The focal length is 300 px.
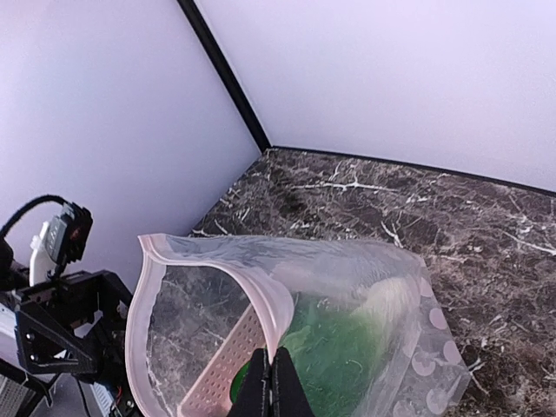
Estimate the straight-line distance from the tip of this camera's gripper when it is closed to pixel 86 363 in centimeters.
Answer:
17.7

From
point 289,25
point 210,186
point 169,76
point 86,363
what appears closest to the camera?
point 86,363

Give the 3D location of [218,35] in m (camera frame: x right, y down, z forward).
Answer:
(-0.143, -0.481, 0.721)

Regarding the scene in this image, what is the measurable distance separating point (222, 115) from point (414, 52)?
1.873 ft

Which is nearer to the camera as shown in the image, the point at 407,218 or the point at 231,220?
the point at 407,218

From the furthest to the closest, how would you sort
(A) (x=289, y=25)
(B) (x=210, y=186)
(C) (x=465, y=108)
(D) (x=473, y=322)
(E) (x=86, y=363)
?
(B) (x=210, y=186) > (A) (x=289, y=25) > (C) (x=465, y=108) > (D) (x=473, y=322) > (E) (x=86, y=363)

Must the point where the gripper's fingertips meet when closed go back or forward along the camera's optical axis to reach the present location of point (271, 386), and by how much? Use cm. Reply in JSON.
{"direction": "back", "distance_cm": 1.8}

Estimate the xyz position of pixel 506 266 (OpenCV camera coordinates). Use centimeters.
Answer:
(38.2, 9.3, 37.1)

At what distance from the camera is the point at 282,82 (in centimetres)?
72.0

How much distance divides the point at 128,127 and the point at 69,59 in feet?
0.741

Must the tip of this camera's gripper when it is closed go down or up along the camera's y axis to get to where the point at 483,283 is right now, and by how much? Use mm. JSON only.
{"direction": "down", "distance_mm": 65}

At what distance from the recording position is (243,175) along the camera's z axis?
0.869 m

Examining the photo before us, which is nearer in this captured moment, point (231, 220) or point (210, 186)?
point (231, 220)

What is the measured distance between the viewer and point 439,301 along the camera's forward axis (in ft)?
1.297

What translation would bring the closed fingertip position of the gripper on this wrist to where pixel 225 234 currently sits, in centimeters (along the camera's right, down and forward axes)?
(-10.8, 0.9, 62.2)

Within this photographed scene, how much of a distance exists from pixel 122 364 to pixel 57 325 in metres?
0.455

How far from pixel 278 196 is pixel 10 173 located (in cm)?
63.6

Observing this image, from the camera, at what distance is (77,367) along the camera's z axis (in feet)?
0.582

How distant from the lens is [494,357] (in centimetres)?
29.4

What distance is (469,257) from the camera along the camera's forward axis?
0.415 m

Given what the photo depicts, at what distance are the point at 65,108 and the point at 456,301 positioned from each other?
0.841 m

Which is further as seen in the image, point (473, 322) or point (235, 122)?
point (235, 122)

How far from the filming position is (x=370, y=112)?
2.030 feet

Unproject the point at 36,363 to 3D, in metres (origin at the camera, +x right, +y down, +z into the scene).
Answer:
(-0.196, 0.129, 0.172)

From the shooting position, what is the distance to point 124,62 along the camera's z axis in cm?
60.3

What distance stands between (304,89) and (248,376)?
71.3 cm

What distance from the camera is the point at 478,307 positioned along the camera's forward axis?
1.162ft
